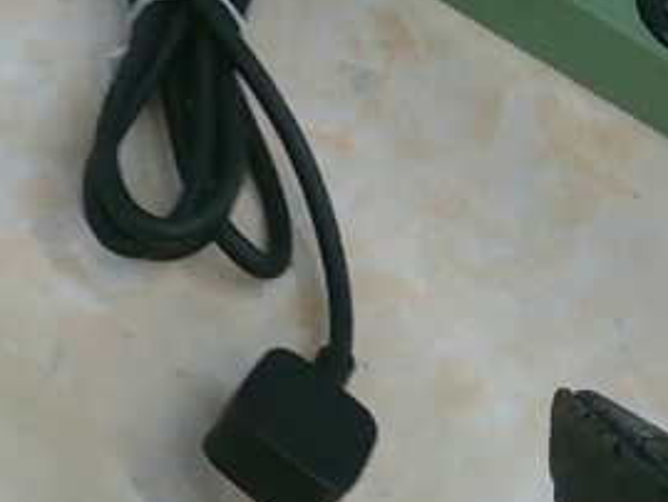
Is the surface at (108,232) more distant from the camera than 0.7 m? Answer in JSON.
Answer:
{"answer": false}
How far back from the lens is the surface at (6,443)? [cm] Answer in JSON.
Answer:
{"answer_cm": 25.7}
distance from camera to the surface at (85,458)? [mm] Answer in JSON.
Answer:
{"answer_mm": 263}
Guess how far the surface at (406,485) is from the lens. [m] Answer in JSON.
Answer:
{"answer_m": 0.292}
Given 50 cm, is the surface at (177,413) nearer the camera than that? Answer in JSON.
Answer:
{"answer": true}
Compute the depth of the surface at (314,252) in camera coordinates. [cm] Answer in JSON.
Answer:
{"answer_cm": 31.5}
